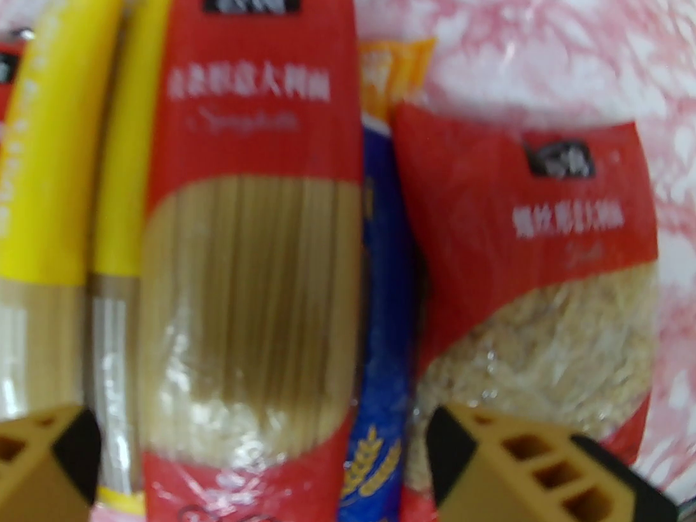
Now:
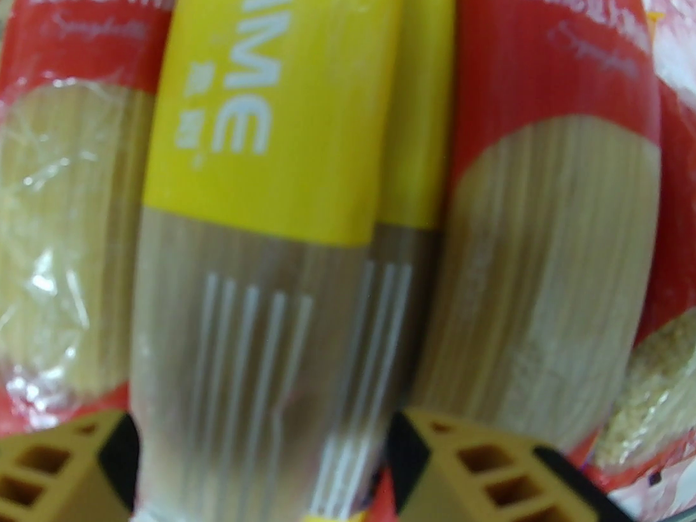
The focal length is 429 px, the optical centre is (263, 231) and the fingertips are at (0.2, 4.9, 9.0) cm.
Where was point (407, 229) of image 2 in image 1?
[109, 276]
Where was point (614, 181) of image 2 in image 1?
[256, 222]
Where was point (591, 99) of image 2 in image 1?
[227, 162]
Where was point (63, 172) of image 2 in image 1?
out of view
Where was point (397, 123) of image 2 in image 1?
[103, 206]
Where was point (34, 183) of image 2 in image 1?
out of view
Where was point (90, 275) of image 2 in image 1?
out of view
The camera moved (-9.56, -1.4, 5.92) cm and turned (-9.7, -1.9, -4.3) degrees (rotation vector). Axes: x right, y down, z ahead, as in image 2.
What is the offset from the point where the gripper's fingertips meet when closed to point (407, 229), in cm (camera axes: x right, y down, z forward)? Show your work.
Same point in image 1: (109, 276)
Lens distortion: small
With the camera's turn undone = (109, 276) rotated by (9.7, 1.9, 4.3) degrees = (125, 192)
Parallax in x = 125 - 407 = -282 px
Pixels from centre = 125 - 263 = -138 px
Depth = (focal length * move right - pixels from centre * move ahead) / parallax = (429 * (-9.56) - (-138) * 5.92) / (-282) = (-4101.24 - (-816.96)) / (-282) = -3284.28 / (-282) = 11.6 cm
Right of the camera ~ 4.1 cm
Down from the camera ~ -0.1 cm
From the fingertips = (right, down, depth) - fingertips = (4.1, -0.1, 11.6) - (0.2, 4.9, 9.0) = (3.9, -5.0, 2.6) cm
Between the fingers? no
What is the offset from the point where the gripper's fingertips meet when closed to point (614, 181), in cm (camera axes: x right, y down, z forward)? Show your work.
Same point in image 1: (256, 222)
Lens distortion: too large to triangulate
Depth by eye ~ 8.6 cm
Right of the camera ~ 9.9 cm
Down from the camera ~ -1.4 cm
From the fingertips = (right, down, depth) - fingertips = (9.9, -1.4, 8.6) - (0.2, 4.9, 9.0) = (9.7, -6.3, -0.4) cm
Between the fingers? no
